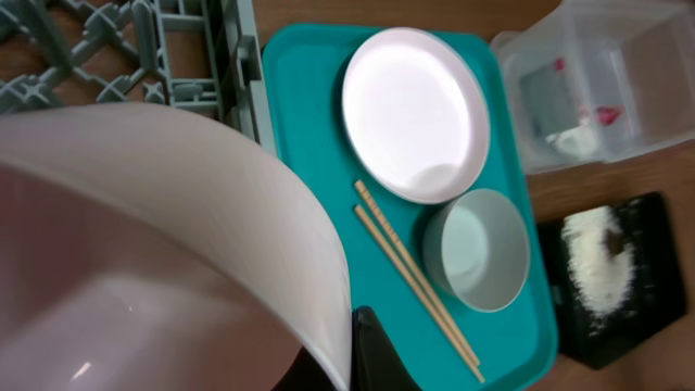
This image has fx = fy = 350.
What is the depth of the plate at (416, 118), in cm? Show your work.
True size ~ 18.5 cm
Edge pixels: (375, 35), (456, 195)
Apparent size = sqrt((456 - 375)**2 + (195 - 35)**2) = 179 px
Depth = focal length * true size / apparent size = 350 * 18.5 / 179 = 36.2 cm
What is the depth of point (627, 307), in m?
0.519
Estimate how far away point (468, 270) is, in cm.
38.9
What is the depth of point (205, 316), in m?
0.120
